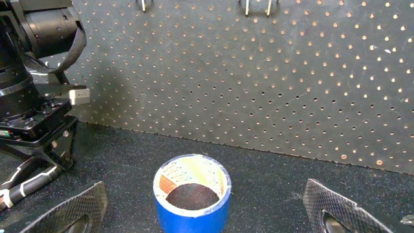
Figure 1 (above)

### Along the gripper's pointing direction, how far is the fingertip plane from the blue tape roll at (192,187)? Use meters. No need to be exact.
0.14

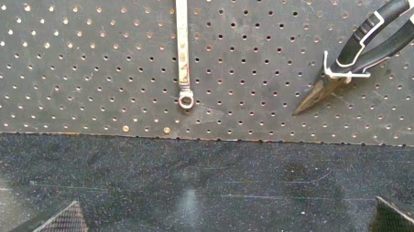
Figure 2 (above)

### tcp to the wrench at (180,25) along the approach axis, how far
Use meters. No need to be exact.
0.25

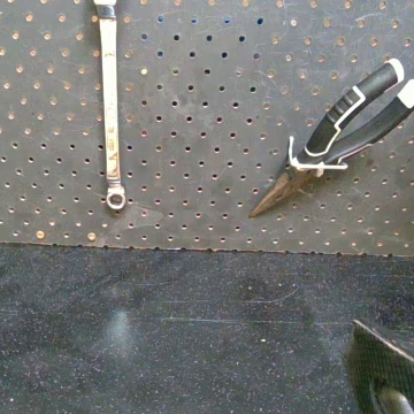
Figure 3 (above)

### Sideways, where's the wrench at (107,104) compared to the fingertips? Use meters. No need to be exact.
left: 0.06

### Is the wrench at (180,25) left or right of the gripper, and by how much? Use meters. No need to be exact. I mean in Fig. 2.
left: 0.06

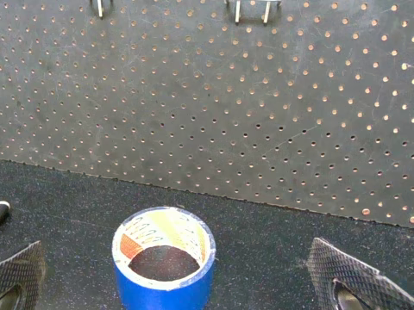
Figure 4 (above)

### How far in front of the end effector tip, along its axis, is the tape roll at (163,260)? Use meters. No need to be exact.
0.13

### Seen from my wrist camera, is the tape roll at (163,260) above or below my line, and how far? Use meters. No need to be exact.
down: 0.15

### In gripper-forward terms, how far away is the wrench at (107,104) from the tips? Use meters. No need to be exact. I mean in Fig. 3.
0.25

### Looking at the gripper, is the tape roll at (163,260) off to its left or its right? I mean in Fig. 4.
left

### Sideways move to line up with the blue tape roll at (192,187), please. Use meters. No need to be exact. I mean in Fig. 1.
left: 0.02

